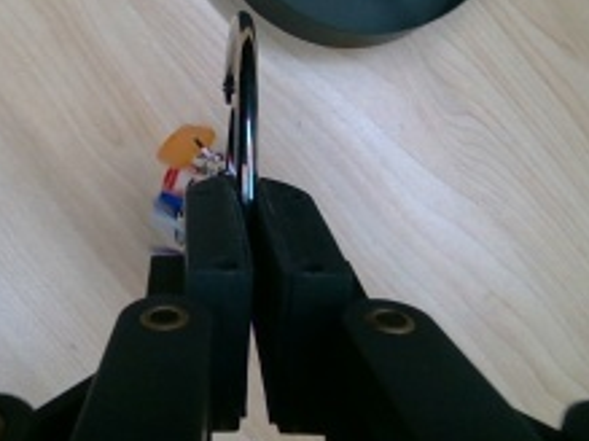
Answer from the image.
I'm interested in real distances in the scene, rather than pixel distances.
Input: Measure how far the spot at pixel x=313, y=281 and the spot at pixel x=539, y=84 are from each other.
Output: Close to 0.307 metres.
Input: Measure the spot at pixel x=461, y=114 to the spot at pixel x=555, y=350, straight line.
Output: Just about 0.144 metres.
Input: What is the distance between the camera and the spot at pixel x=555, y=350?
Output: The spot at pixel x=555, y=350 sits about 0.357 metres away.
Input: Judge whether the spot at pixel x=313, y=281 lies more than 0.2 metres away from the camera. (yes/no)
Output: no
